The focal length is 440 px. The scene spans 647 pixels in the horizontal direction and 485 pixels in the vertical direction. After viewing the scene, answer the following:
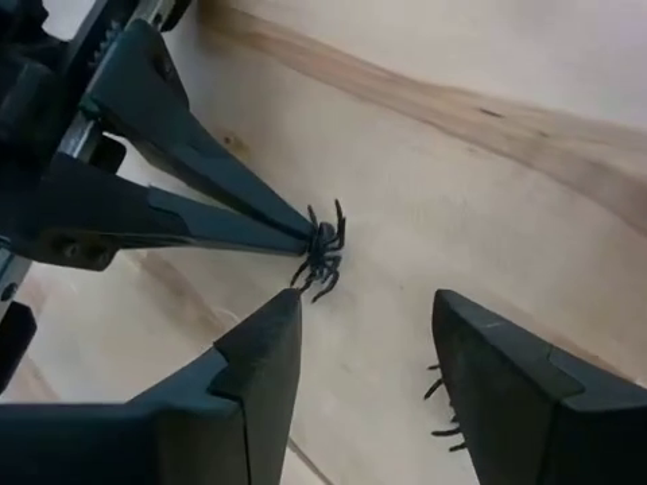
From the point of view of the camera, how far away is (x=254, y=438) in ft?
0.205

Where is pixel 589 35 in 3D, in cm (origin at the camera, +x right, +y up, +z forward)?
(6.9, 5.4, 11.0)

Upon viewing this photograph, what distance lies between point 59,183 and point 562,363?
0.125 metres

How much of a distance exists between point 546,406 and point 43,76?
141 millimetres

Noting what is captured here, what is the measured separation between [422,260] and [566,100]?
0.192 feet

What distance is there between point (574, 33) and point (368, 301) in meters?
0.095

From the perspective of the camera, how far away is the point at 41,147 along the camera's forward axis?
0.123m

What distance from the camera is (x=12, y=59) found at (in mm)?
118

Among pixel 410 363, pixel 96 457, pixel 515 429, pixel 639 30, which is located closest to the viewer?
pixel 96 457

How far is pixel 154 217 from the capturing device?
5.15 inches

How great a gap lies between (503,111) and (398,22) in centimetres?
4.7

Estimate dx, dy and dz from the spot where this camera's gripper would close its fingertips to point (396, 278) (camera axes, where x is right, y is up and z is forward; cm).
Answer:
(0.9, 0.7, 2.9)

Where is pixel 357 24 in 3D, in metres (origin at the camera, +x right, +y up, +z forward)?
(0.012, 0.074, 0.148)

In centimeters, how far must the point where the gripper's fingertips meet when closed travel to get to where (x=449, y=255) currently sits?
3.4

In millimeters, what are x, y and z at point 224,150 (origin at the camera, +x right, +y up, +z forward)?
(-31, 29, 137)

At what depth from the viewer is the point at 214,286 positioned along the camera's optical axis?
0.181 metres

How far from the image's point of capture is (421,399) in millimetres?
133

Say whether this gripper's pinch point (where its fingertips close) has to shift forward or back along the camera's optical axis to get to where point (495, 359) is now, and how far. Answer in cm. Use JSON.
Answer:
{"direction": "back", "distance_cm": 3.3}

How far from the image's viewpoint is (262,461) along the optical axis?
0.068m

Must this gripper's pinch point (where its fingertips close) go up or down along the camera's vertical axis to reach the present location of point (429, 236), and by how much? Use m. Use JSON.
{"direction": "up", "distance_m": 0.020}

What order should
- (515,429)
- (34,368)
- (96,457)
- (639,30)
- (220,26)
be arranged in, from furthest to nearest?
(34,368) > (220,26) > (639,30) > (515,429) > (96,457)

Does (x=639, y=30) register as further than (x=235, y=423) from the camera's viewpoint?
Yes

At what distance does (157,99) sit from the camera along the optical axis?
130 millimetres

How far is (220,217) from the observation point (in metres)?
0.137

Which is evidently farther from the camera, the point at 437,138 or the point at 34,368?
the point at 34,368

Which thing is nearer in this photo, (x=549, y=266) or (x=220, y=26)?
(x=549, y=266)
